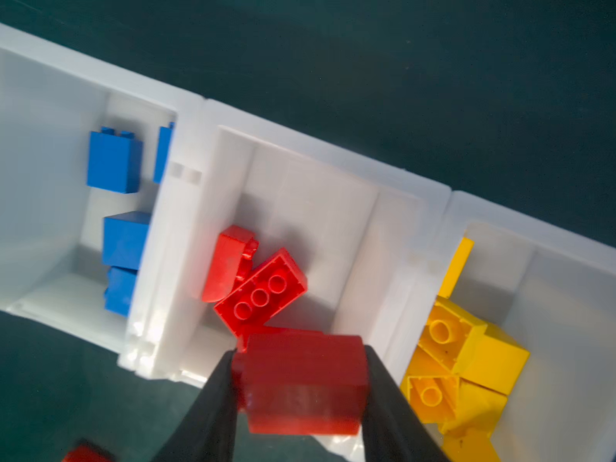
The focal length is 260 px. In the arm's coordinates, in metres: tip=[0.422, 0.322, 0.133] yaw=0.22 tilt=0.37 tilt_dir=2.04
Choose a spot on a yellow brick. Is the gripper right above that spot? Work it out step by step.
Yellow brick: pixel (493, 370)
Where the gripper would land: (288, 367)
Gap right in the image ≈ 0.129 m
Gap up in the image ≈ -0.054 m
Image right, in the arm's axes = (cos(yaw), sin(yaw)) = (cos(0.22), sin(0.22)) = (0.976, 0.218)
Image up, in the arm's axes = (-sin(yaw), cos(yaw)) = (-0.218, 0.976)
Move = gap right * image right + gap up * image up = 0.129 * (0.976, 0.218) + (-0.054) * (-0.218, 0.976) = (0.138, -0.025) m
Target = tip + move = (0.422, 0.322) + (0.138, -0.025) = (0.560, 0.297) m
Length of the move = sqrt(0.138^2 + (-0.025)^2) = 0.140 m
Lined up (within 0.02 m)? 0.140 >= 0.02, so no
